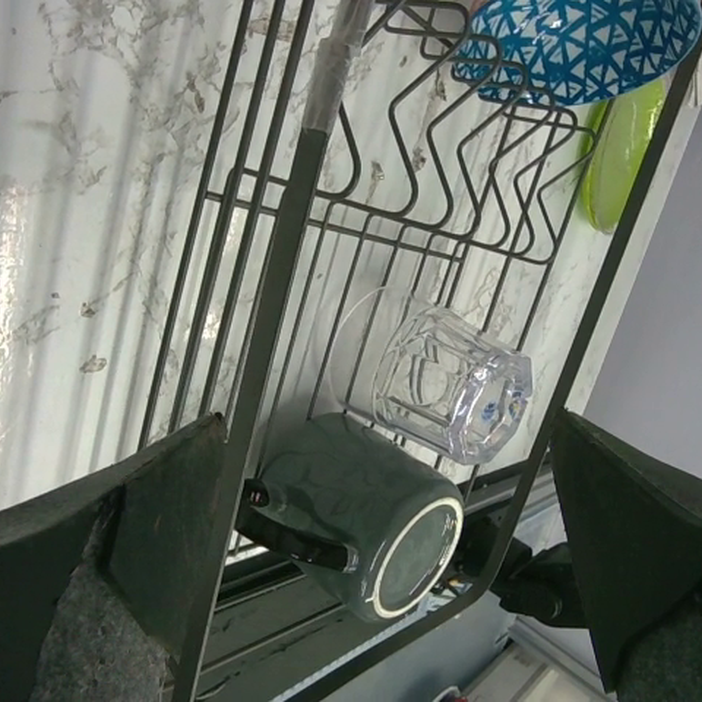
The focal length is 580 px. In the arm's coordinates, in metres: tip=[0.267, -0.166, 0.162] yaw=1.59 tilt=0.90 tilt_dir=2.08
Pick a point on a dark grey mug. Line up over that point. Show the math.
Dark grey mug: at (366, 518)
Going straight down, the gripper lands at: (117, 280)
Error right in the picture ≈ 0.054 m
Error up in the picture ≈ -0.115 m
Picture right, in the arm's axes = (cos(yaw), sin(yaw)) = (cos(1.59), sin(1.59)) = (-0.019, 1.000)
Picture up, in the arm's axes = (-sin(yaw), cos(yaw)) = (-1.000, -0.019)
Move = error right * picture right + error up * picture up = 0.054 * (-0.019, 1.000) + (-0.115) * (-1.000, -0.019) = (0.114, 0.056) m
Goal = tip + move = (0.267, -0.166) + (0.114, 0.056) = (0.381, -0.110) m
Length of the move = sqrt(0.114^2 + 0.056^2) = 0.127 m
Lined up before moving (within 0.02 m)? 0.127 >= 0.02, so no
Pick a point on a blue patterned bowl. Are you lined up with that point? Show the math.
Blue patterned bowl: at (584, 51)
Going straight down, the gripper lands at: (117, 280)
Error right in the picture ≈ 0.253 m
Error up in the picture ≈ 0.082 m
Picture right, in the arm's axes = (cos(yaw), sin(yaw)) = (cos(1.59), sin(1.59)) = (-0.019, 1.000)
Picture up, in the arm's axes = (-sin(yaw), cos(yaw)) = (-1.000, -0.019)
Move = error right * picture right + error up * picture up = 0.253 * (-0.019, 1.000) + 0.082 * (-1.000, -0.019) = (-0.087, 0.251) m
Goal = tip + move = (0.267, -0.166) + (-0.087, 0.251) = (0.180, 0.085) m
Length of the move = sqrt((-0.087)^2 + 0.251^2) = 0.266 m
Lined up (within 0.02 m)? 0.266 >= 0.02, so no
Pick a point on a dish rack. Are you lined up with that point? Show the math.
Dish rack: at (440, 196)
Going straight down, the gripper lands at: (117, 280)
Error right in the picture ≈ 0.217 m
Error up in the picture ≈ -0.004 m
Picture right, in the arm's axes = (cos(yaw), sin(yaw)) = (cos(1.59), sin(1.59)) = (-0.019, 1.000)
Picture up, in the arm's axes = (-sin(yaw), cos(yaw)) = (-1.000, -0.019)
Move = error right * picture right + error up * picture up = 0.217 * (-0.019, 1.000) + (-0.004) * (-1.000, -0.019) = (0.000, 0.217) m
Goal = tip + move = (0.267, -0.166) + (0.000, 0.217) = (0.267, 0.051) m
Length of the move = sqrt(0.000^2 + 0.217^2) = 0.217 m
Lined up (within 0.02 m)? 0.217 >= 0.02, so no
